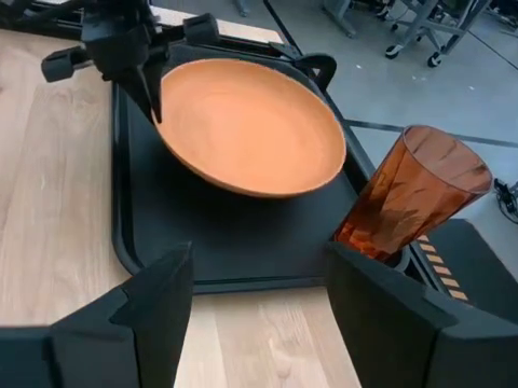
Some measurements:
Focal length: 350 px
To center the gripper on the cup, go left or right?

Right, I think.

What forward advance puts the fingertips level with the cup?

Approximately 19.5 centimetres.

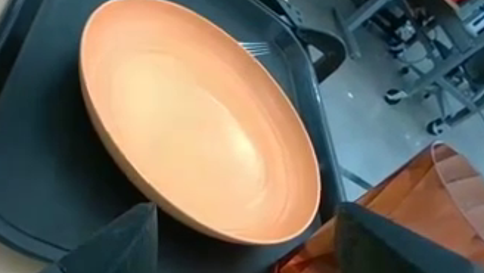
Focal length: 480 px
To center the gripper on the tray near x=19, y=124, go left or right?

Left, I think.

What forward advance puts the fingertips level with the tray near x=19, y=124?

Approximately 19.1 centimetres.

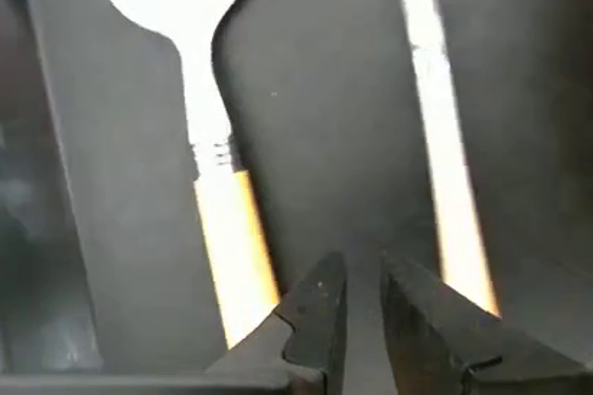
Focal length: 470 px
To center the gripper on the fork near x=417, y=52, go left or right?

Right, I think.

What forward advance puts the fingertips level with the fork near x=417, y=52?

Approximately 2.0 centimetres.

